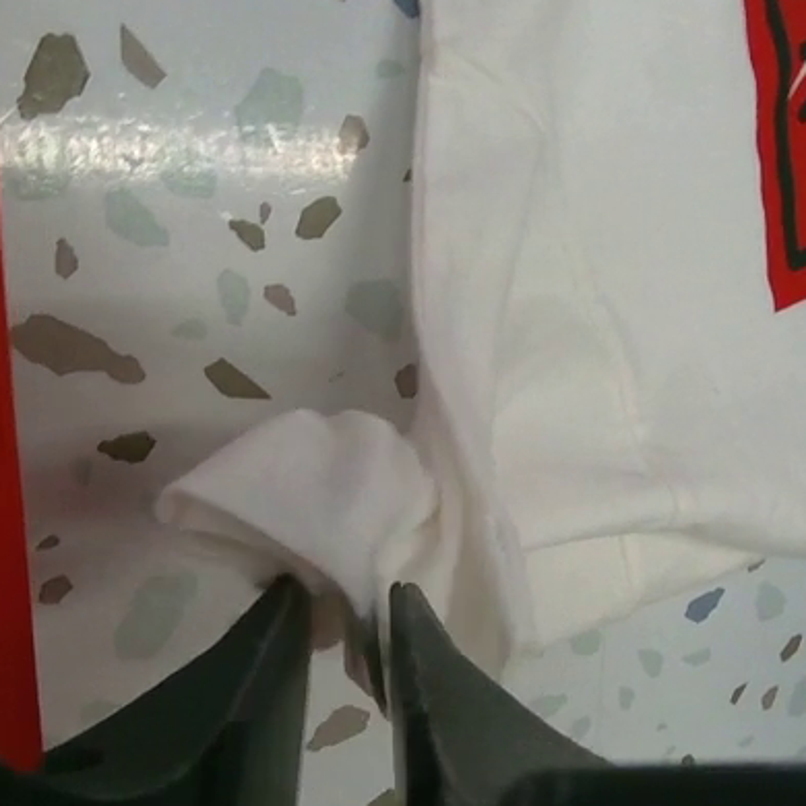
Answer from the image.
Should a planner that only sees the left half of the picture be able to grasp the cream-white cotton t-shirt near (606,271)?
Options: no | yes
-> no
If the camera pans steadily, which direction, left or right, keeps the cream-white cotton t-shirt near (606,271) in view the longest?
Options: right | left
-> right
